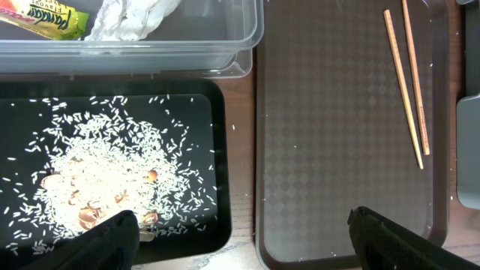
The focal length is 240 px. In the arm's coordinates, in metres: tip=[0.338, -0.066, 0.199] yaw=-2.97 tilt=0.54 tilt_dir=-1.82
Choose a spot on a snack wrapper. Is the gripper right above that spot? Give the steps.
Snack wrapper: at (46, 17)
Where the gripper would land: (200, 169)
Offset right in the image ~ -0.158 m
Offset up in the image ~ 0.157 m
Image right, in the arm's axes = (cos(yaw), sin(yaw)) = (cos(-2.97), sin(-2.97)) = (-0.985, -0.171)
Image up, in the arm's axes = (-sin(yaw), cos(yaw)) = (0.171, -0.985)
Move = offset right * image right + offset up * image up = -0.158 * (-0.985, -0.171) + 0.157 * (0.171, -0.985) = (0.182, -0.128) m
Target = tip + move = (0.338, -0.066) + (0.182, -0.128) = (0.520, -0.194) m
Distance to move = sqrt(0.182**2 + (-0.128)**2) = 0.223 m
Lined up (within 0.02 m)? 0.223 >= 0.02, so no
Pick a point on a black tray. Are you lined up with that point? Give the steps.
Black tray: at (337, 166)
Where the gripper would land: (200, 169)
Offset right in the image ~ 0.186 m
Offset up in the image ~ 0.001 m
Image right, in the arm's axes = (cos(yaw), sin(yaw)) = (cos(-2.97), sin(-2.97)) = (-0.985, -0.171)
Image up, in the arm's axes = (-sin(yaw), cos(yaw)) = (0.171, -0.985)
Move = offset right * image right + offset up * image up = 0.186 * (-0.985, -0.171) + 0.001 * (0.171, -0.985) = (-0.183, -0.033) m
Target = tip + move = (0.338, -0.066) + (-0.183, -0.033) = (0.155, -0.099) m
Distance to move = sqrt((-0.183)**2 + (-0.033)**2) = 0.186 m
Lined up (within 0.02 m)? 0.186 >= 0.02, so no
